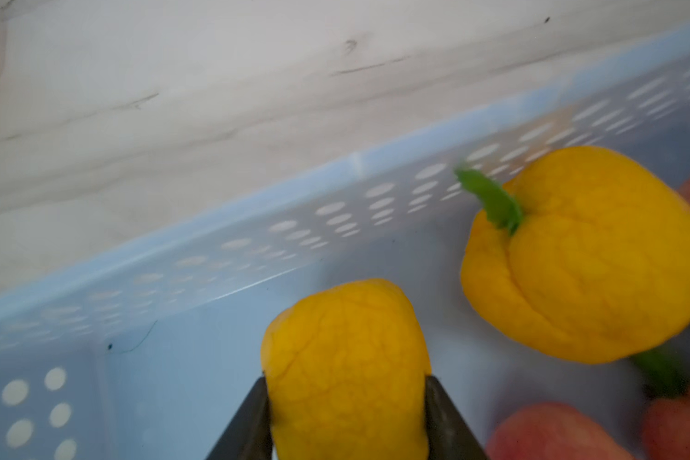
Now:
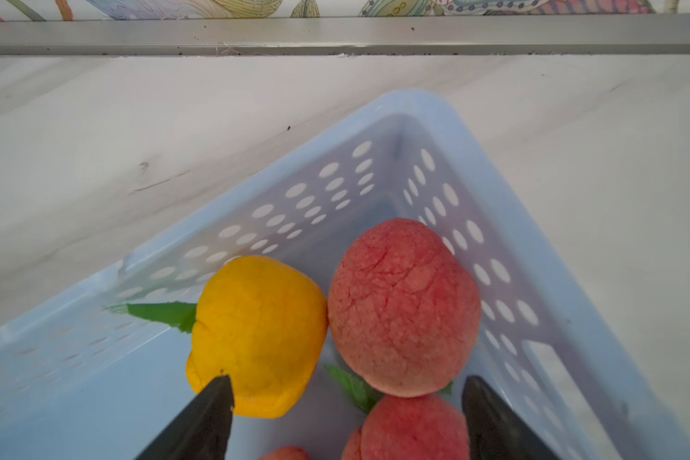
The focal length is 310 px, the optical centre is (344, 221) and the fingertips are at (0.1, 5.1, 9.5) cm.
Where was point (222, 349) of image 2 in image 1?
[624, 250]
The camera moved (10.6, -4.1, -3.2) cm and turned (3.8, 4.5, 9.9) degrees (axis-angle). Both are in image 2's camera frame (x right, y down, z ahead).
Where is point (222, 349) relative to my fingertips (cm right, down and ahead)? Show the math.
Same point in image 1: (624, 250)
Lens distortion: small
With the camera's turn undone = (624, 250) rotated by (-3.8, -4.5, -9.9) degrees = (586, 224)
Parallax in x = 586 − 222 = 364 px
Pixels from centre = 586 − 344 = 242 px
Depth = (focal length × move right − pixels from centre × move ahead) / parallax = (310 × 10.6 − 242 × (-3.2)) / 364 = (3286 − (-774.4)) / 364 = 4060.4 / 364 = 11.2 cm
Right of the camera ≈ -4.4 cm
Down from the camera ≈ 4.3 cm
Offset = (right, down, depth) − fingertips = (-4.4, 4.3, 11.2) − (0.1, 5.1, 9.5) = (-4.5, -0.8, 1.7) cm
Between the fingers? no
